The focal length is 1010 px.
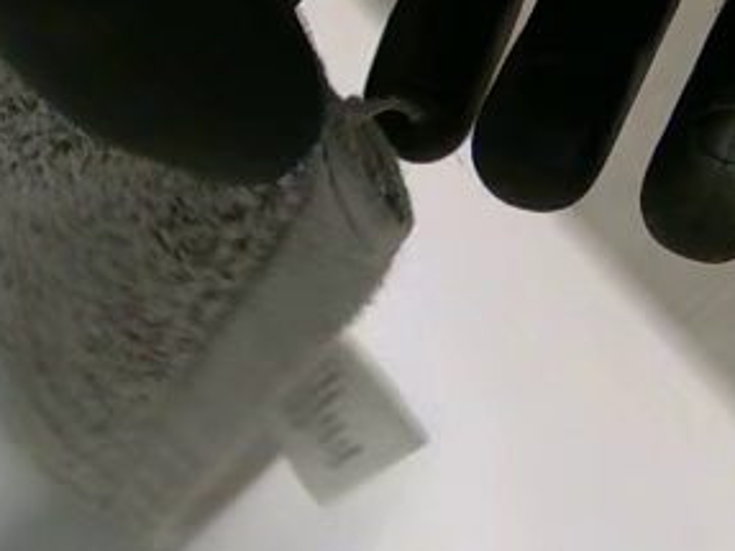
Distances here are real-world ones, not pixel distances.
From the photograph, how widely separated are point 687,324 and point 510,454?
293 mm

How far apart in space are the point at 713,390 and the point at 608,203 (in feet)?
0.50

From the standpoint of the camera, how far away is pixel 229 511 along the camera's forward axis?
37.5 cm

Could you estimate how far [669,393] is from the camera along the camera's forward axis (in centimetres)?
66.4

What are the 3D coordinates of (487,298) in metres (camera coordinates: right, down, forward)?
(0.071, 0.013, 0.596)

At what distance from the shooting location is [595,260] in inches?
28.41

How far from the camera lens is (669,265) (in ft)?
2.41

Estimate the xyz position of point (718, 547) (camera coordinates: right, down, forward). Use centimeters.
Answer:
(20.1, 15.5, 57.8)

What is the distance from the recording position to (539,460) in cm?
51.8

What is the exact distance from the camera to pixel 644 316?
0.71 meters

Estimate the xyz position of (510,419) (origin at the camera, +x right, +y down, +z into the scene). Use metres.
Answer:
(0.075, 0.074, 0.527)

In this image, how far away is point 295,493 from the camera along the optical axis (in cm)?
40.1

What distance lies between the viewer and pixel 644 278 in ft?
2.44

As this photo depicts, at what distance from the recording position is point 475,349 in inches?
21.63

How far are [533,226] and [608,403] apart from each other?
0.15m
